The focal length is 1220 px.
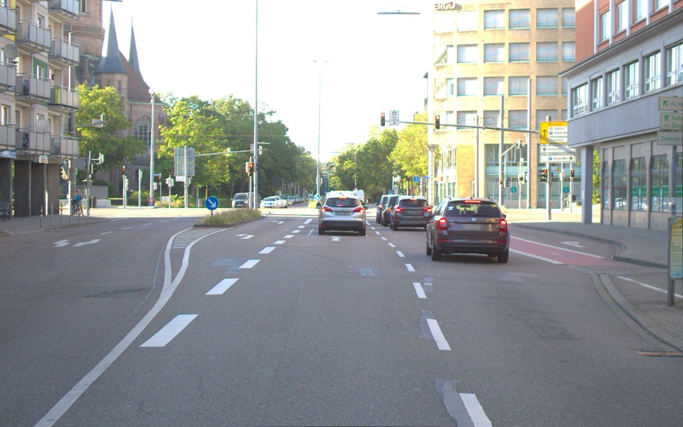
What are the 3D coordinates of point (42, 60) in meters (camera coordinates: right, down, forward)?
(-16.34, -8.14, 67.15)

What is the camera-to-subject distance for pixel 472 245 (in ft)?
86.8

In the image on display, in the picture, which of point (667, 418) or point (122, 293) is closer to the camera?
point (667, 418)

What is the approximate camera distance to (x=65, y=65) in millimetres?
72933

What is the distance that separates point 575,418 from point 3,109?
54470 millimetres

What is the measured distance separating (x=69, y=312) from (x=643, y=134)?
40285 millimetres

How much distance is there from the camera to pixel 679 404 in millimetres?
9496

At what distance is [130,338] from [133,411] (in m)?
4.32

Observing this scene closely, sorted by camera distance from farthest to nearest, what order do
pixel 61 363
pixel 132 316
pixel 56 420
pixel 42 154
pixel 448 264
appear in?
1. pixel 42 154
2. pixel 448 264
3. pixel 132 316
4. pixel 61 363
5. pixel 56 420

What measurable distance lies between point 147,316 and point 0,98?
156 ft

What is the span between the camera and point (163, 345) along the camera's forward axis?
12.4 m

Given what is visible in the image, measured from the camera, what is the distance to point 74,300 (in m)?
17.7

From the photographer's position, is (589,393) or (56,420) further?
(589,393)

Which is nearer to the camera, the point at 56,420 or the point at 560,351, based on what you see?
the point at 56,420

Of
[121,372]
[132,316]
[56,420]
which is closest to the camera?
[56,420]

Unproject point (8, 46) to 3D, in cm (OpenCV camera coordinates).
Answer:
(-1631, -795, 6003)

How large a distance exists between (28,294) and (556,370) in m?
10.1

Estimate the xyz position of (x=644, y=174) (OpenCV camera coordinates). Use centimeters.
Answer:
(1342, -152, 5353)

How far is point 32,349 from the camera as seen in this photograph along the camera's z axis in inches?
486

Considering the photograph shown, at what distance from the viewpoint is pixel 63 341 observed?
12.9 m

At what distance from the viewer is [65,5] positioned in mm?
70895

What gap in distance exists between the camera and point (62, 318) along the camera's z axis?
15182 millimetres

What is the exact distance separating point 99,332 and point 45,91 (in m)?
53.2
